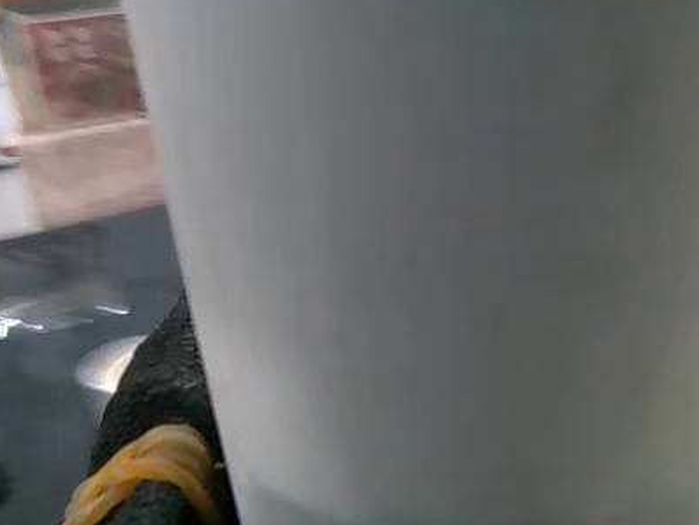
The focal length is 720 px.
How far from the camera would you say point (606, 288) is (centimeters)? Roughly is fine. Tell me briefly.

5 cm.

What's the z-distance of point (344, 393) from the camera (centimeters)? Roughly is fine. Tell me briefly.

Depth: 6 cm.

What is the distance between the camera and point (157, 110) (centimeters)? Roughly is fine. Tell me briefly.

About 6 cm from the camera.

